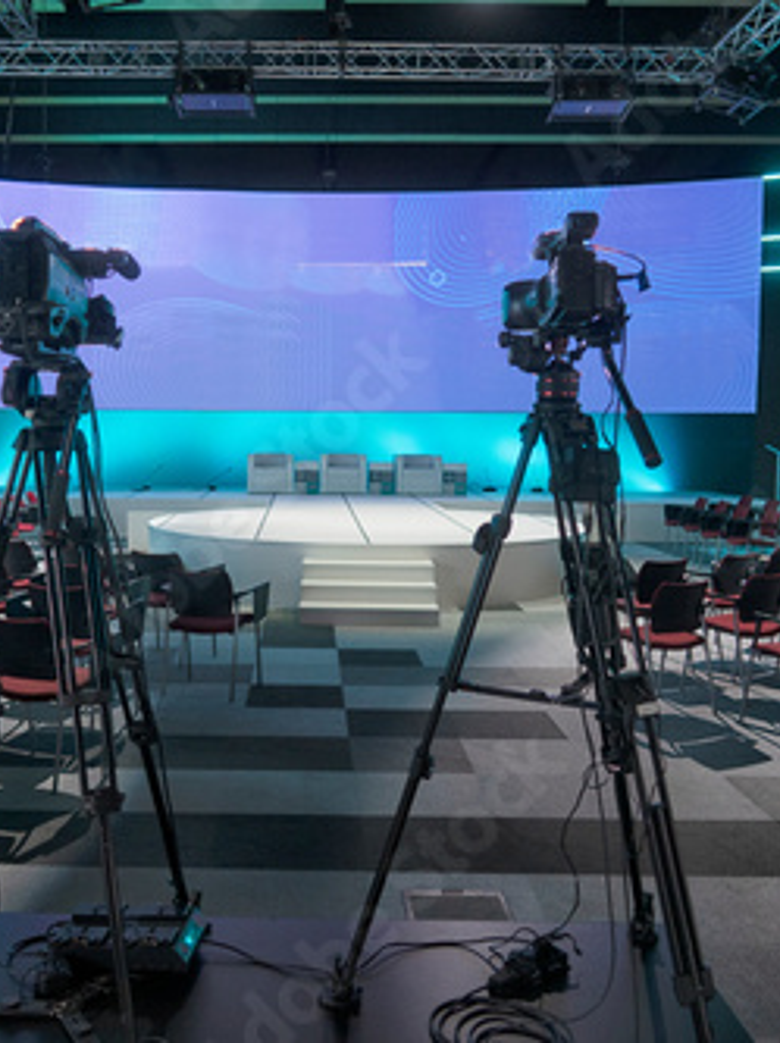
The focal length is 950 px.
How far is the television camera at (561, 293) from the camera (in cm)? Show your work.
Endpoints: (569, 212), (569, 365)
True size ~ 35.2 cm
Apparent size = 365 - 212 = 153 px
Depth = focal length * true size / apparent size = 950 * 35.2 / 153 = 218.6 cm
